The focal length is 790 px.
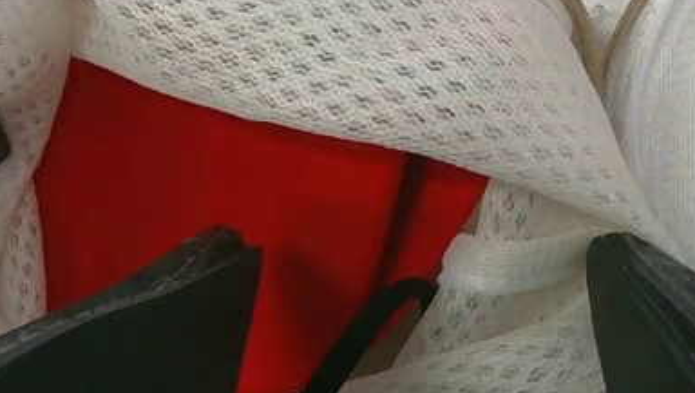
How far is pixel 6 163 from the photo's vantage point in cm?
18.3

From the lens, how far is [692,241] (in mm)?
164

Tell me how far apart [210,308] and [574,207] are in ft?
0.202

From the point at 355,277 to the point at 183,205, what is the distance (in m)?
0.042

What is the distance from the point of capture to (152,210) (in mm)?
174

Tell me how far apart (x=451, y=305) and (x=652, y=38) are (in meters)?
0.078

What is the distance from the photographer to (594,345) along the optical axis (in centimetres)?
14.0

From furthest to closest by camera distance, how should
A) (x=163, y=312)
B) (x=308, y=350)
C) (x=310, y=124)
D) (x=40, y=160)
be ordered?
1. (x=40, y=160)
2. (x=308, y=350)
3. (x=310, y=124)
4. (x=163, y=312)

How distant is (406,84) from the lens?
127 millimetres

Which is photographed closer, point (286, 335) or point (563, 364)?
point (563, 364)

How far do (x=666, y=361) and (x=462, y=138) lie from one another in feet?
0.152

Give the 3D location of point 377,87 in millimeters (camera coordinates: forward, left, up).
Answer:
(128, -5, 18)

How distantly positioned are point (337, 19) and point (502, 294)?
56 mm

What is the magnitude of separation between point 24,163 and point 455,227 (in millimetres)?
100

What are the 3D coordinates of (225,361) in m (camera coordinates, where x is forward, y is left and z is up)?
(0.137, 0.020, -0.028)

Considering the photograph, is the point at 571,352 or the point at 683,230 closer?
the point at 571,352

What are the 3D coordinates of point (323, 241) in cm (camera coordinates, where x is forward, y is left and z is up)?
(15.4, 0.4, -0.9)

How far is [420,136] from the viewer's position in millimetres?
129

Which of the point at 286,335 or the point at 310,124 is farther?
the point at 286,335

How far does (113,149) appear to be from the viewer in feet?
0.579

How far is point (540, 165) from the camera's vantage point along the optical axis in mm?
125

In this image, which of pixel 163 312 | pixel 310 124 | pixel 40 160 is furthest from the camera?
pixel 40 160

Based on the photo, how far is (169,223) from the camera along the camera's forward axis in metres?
0.172
